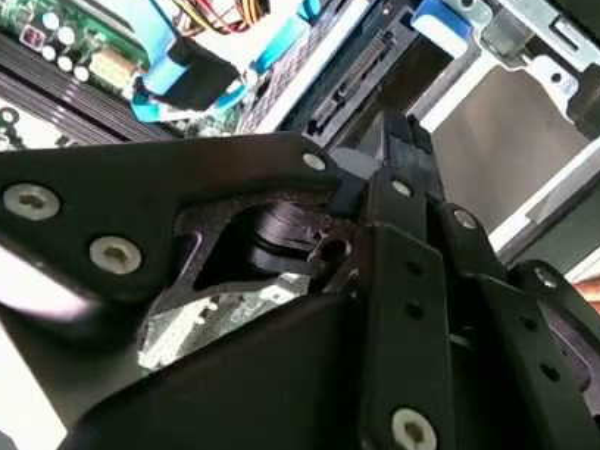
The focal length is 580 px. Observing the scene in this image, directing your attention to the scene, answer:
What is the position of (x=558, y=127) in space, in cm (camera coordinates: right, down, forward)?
(9.7, -3.7, 20.8)

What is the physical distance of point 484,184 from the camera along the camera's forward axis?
0.251m

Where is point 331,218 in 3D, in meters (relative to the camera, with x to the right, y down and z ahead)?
(0.006, -0.001, 0.115)

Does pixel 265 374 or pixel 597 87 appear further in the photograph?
pixel 597 87

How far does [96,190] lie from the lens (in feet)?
0.271

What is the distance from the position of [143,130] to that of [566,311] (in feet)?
0.912

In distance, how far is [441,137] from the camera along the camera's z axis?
0.318 meters

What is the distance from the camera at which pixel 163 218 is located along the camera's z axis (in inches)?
3.32

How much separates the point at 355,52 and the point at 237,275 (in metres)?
0.091

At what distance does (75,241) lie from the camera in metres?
0.074

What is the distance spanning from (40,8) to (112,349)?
28.4 cm

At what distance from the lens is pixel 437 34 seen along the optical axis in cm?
15.4

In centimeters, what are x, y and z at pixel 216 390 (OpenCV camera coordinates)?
(-0.9, 1.9, 6.9)

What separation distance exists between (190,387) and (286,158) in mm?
55

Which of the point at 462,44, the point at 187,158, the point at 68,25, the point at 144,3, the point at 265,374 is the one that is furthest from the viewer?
the point at 68,25

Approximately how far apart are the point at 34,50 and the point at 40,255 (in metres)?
0.286

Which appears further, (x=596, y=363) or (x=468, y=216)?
(x=468, y=216)

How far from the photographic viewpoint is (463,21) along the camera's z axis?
0.513 ft

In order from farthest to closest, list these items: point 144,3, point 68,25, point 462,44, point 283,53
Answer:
point 68,25 → point 283,53 → point 462,44 → point 144,3

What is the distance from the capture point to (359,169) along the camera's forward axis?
5.11 inches

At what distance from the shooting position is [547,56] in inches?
6.21

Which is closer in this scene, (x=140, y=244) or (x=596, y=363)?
(x=140, y=244)

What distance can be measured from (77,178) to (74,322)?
2.1cm
